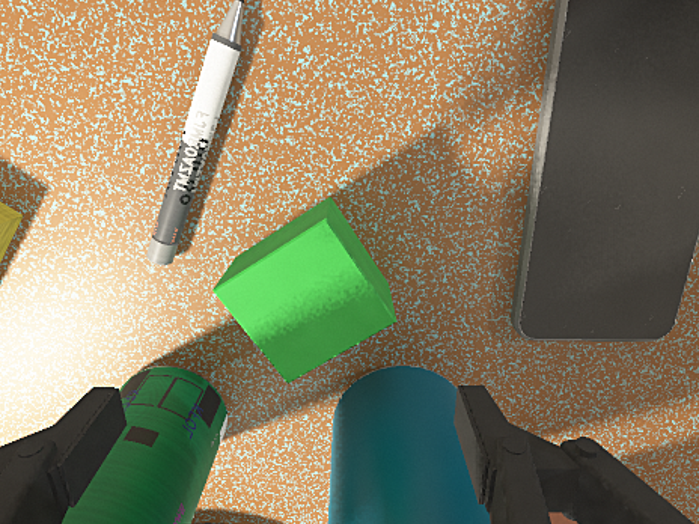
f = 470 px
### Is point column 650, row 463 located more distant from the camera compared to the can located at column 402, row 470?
yes

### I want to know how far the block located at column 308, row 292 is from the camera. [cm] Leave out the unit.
16.8

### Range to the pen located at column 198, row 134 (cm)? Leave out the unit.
17.8

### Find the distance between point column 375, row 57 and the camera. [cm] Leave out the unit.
17.9

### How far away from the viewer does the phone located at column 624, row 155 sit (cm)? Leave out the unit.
18.3

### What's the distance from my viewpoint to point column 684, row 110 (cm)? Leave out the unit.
17.8

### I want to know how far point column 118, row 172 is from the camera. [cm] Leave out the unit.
19.3

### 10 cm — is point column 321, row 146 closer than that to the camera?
no

